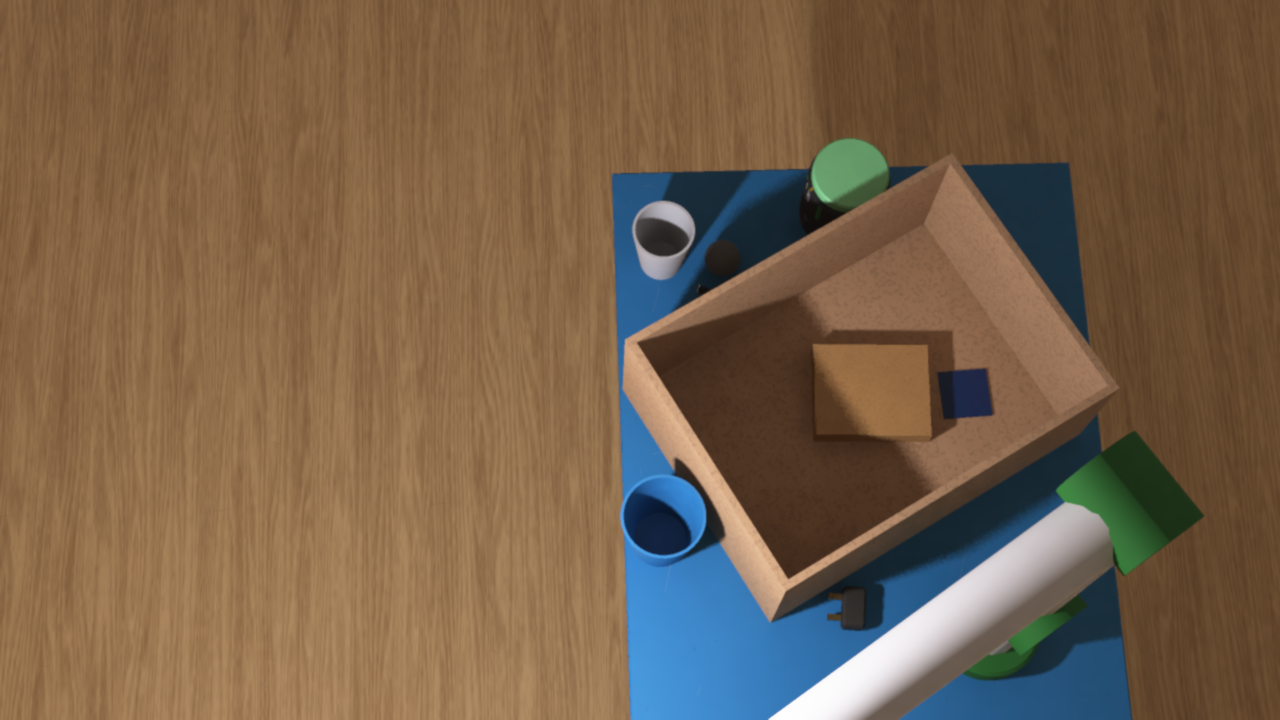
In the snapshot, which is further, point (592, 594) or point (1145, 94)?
point (1145, 94)

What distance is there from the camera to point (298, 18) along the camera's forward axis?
118.52 inches

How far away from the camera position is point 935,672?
157.0cm

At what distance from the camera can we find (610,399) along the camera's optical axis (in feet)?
9.287

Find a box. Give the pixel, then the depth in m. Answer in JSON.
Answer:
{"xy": [871, 393], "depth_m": 2.085}

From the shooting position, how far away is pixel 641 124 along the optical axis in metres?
2.968

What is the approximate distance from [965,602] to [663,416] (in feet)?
1.622

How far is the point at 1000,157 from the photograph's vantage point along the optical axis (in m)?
2.965

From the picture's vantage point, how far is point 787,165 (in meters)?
2.952

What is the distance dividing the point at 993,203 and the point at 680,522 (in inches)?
20.32

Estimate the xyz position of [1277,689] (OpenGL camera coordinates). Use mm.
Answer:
(896, -463, -2721)

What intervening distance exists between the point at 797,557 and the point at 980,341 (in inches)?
12.62

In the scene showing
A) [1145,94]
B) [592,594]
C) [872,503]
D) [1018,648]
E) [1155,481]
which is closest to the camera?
[1155,481]

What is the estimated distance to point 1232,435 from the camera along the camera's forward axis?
9.302 ft

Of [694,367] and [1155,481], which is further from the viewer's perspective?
[694,367]

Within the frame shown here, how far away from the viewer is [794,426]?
6.891 ft

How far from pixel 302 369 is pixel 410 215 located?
0.286 m

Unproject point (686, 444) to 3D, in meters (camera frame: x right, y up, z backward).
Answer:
(0.047, -0.085, -1.944)

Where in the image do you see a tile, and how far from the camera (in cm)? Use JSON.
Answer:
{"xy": [964, 393], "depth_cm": 211.4}
